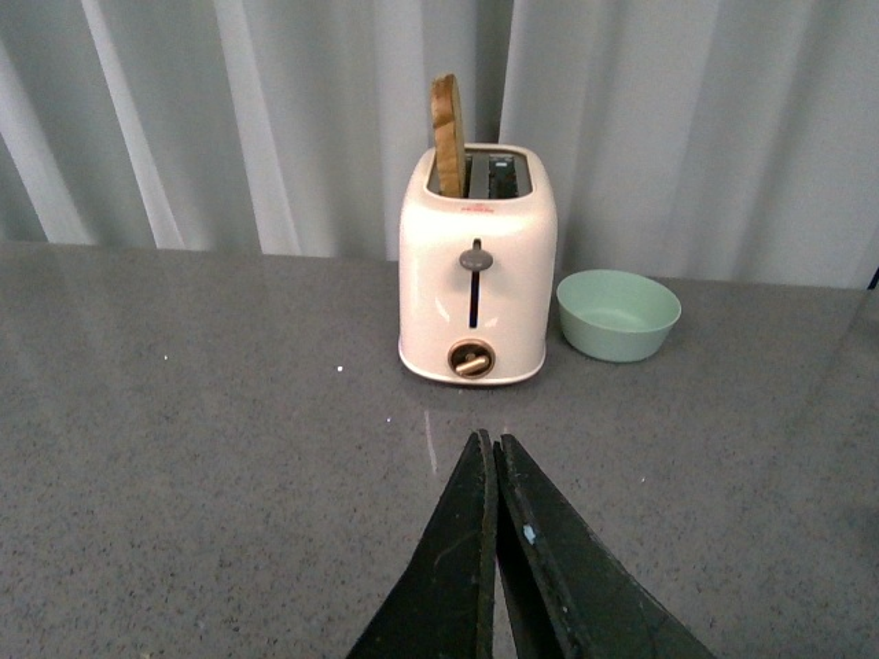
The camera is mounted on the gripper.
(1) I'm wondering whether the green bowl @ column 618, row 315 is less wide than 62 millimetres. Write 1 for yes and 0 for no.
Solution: 0
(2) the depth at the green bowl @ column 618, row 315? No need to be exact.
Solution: In this image, the depth of the green bowl @ column 618, row 315 is roughly 0.59 metres.
